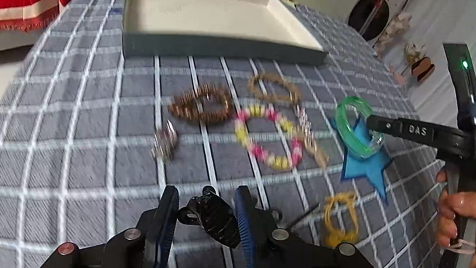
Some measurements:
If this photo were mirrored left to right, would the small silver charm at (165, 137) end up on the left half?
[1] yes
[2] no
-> 2
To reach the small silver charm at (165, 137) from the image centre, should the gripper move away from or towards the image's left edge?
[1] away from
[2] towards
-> 2
